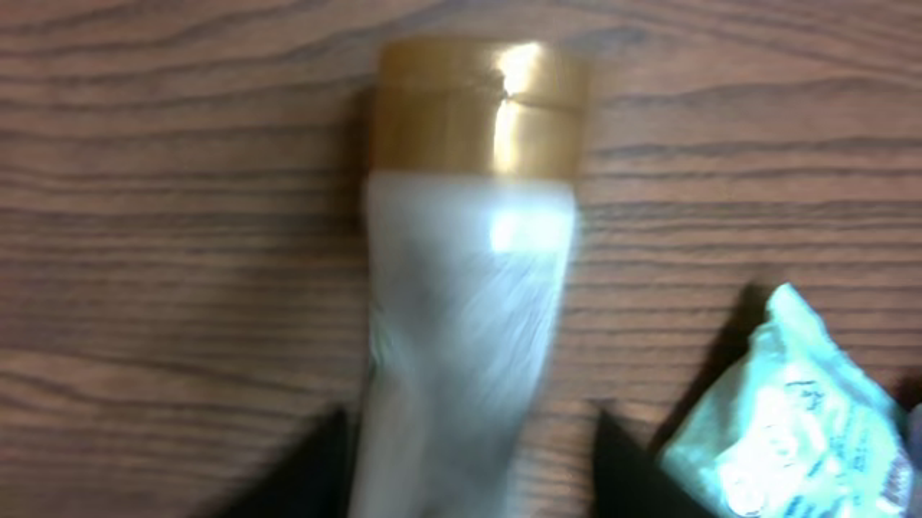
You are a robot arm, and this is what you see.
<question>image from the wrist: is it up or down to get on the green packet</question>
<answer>down</answer>
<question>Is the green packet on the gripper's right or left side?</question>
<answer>right</answer>
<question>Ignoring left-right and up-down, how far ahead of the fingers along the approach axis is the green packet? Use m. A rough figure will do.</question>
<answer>0.03</answer>
